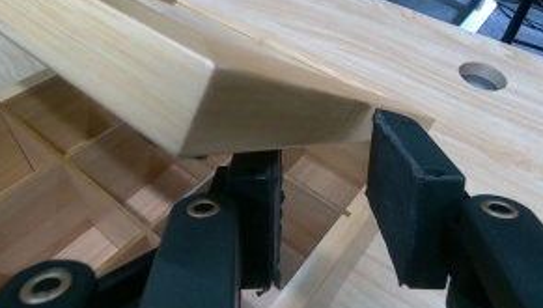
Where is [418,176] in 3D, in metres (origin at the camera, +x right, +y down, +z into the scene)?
(0.027, 0.004, 0.073)

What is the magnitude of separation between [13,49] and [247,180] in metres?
0.43

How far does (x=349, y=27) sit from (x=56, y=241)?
0.37 metres

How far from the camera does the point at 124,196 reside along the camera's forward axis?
287 mm

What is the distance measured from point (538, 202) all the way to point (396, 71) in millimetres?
179

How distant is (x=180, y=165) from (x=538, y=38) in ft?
5.97

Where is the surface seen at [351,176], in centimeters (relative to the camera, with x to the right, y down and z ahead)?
(5.9, 1.6, 29.7)

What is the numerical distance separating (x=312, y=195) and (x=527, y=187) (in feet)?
0.68

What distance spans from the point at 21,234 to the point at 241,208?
0.20 meters

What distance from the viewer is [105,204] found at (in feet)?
0.72

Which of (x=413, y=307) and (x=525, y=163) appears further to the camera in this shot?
(x=525, y=163)

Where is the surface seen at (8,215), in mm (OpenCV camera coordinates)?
(-136, 32, 217)

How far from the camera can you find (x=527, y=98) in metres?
0.39

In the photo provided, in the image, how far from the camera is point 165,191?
300 mm

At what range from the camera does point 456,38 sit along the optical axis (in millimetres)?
464

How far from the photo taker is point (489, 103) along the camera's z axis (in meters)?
0.39

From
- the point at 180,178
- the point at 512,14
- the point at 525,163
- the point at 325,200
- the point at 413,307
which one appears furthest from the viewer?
the point at 512,14

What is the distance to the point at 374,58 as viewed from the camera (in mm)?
427

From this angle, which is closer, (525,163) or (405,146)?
(405,146)

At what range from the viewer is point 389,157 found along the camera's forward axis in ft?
0.29

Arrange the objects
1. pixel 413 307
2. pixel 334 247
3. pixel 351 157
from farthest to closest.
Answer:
pixel 351 157 → pixel 413 307 → pixel 334 247

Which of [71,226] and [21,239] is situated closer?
[21,239]

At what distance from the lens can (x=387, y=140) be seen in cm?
8.9
